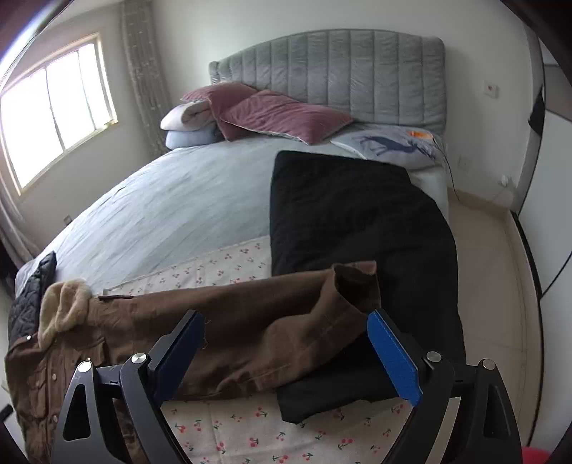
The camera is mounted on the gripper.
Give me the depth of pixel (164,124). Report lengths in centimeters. 129.8
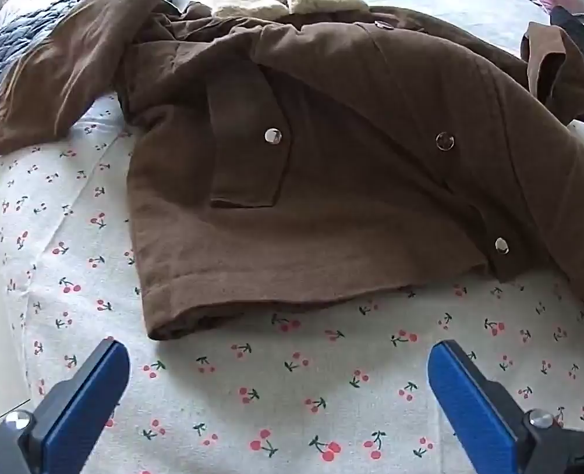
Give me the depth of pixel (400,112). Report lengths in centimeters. 21.3
